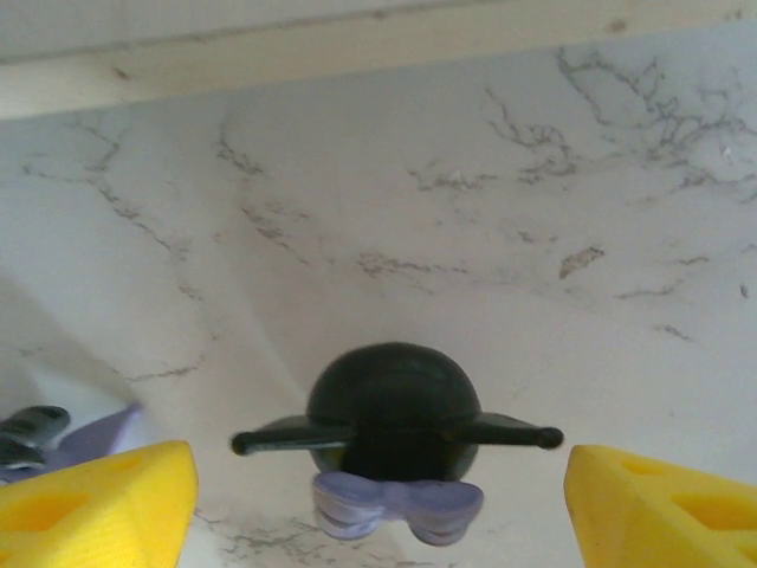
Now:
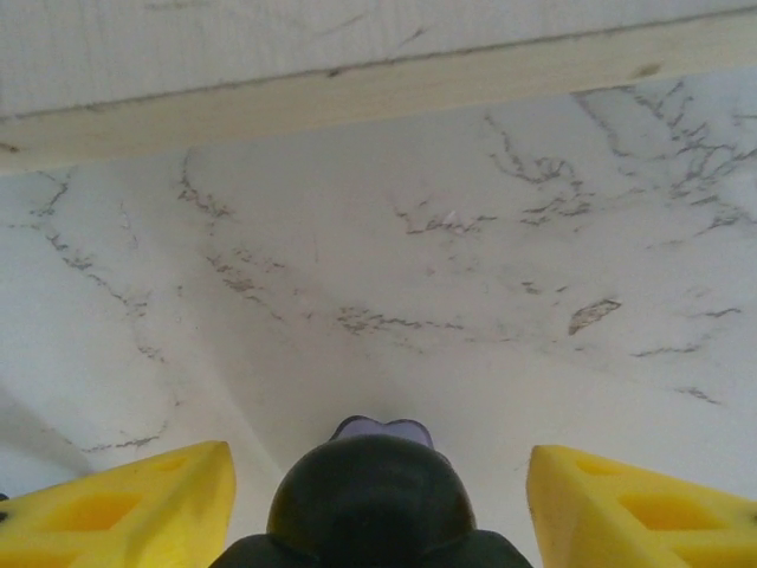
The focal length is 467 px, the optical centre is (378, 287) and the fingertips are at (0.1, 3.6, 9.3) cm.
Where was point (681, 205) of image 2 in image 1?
[656, 167]
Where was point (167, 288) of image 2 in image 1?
[206, 235]
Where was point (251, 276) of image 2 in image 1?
[281, 225]
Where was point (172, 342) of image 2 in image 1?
[210, 283]
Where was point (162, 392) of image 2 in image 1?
[200, 327]
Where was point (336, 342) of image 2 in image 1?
[356, 283]
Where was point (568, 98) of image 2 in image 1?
[557, 73]
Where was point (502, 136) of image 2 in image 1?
[500, 107]
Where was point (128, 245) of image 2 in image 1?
[172, 198]
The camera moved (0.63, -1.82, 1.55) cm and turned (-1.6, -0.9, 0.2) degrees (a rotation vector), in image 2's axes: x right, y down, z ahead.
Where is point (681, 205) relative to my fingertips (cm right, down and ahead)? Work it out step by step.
Same point in image 1: (656, 167)
Lens distortion: small
Corrected for the turn = (656, 167) rotated by (1.6, 0.9, -0.2) degrees = (668, 151)
Shift in y = 151 − 205 = -54 px
Pixels from centre = 151 − 287 = -136 px
Depth = (focal length × move down − pixels from centre × move ahead) / shift = (467 × (-1.82) − (-136) × 1.55) / (-54) = (-849.94 − (-210.8)) / (-54) = -639.14 / (-54) = 11.8 cm
Right of the camera = (x − centre x) × depth / focal length = (681 − 378) × 11.8 / 467 = 7.7 cm
Down from the camera = (y − centre y) × depth / focal length = (205 − 287) × 11.8 / 467 = -2.1 cm
Offset = (right, down, depth) − fingertips = (7.7, -2.1, 11.8) − (0.1, 3.6, 9.3) = (7.6, -5.7, 2.5) cm
Would the fingertips close on that exact spot? no
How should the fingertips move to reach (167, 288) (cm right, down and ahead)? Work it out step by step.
Same point in image 1: (206, 235)
Lens distortion: small
Corrected for the turn = (206, 235) rotated by (1.6, 0.9, -0.2) degrees = (214, 223)
Shift in y = 223 − 288 = -65 px
Pixels from centre = 223 − 287 = -64 px
Depth = (focal length × move down − pixels from centre × move ahead) / shift = (467 × (-1.82) − (-64) × 1.55) / (-65) = (-849.94 − (-99.2)) / (-65) = -750.74 / (-65) = 11.5 cm
Right of the camera = (x − centre x) × depth / focal length = (167 − 378) × 11.5 / 467 = -5.2 cm
Down from the camera = (y − centre y) × depth / focal length = (288 − 287) × 11.5 / 467 = 0.0 cm
Offset = (right, down, depth) − fingertips = (-5.2, 0.0, 11.5) − (0.1, 3.6, 9.3) = (-5.3, -3.6, 2.2) cm
Would the fingertips close on that exact spot? no
